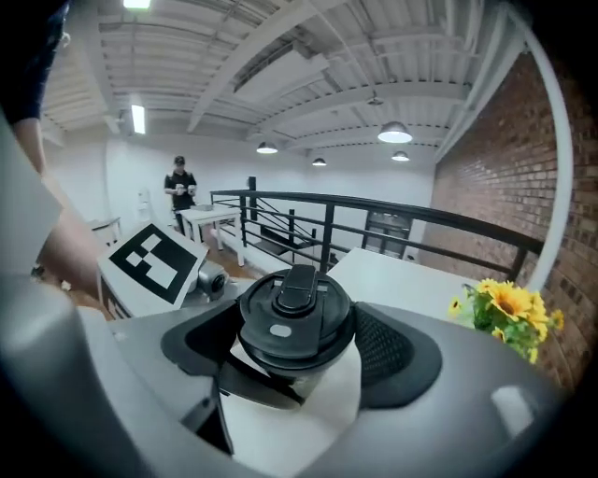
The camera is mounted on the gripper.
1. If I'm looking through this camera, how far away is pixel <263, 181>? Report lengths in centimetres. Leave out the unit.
463.2
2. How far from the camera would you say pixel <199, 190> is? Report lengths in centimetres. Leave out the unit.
326.8
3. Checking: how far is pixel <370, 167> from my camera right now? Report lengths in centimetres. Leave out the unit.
437.2
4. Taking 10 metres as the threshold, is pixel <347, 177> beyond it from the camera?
Nope.
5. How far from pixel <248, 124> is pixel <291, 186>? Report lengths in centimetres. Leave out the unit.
280.7
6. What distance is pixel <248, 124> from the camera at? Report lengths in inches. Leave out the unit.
127.7
